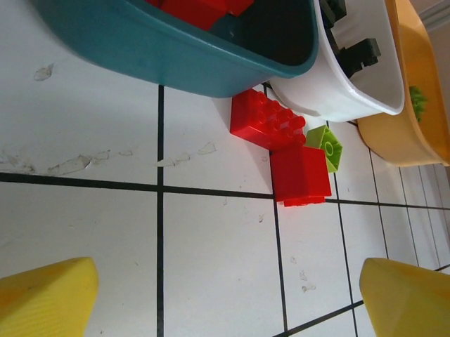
**Question:** To set a cup down as far from the white plastic tray located at (x=322, y=93) as possible, which side of the image should it go on, right or left?
**Answer:** left

**Question:** Would turning the camera left swing it away from or toward the white plastic tray located at (x=322, y=93)?
**Answer:** away from

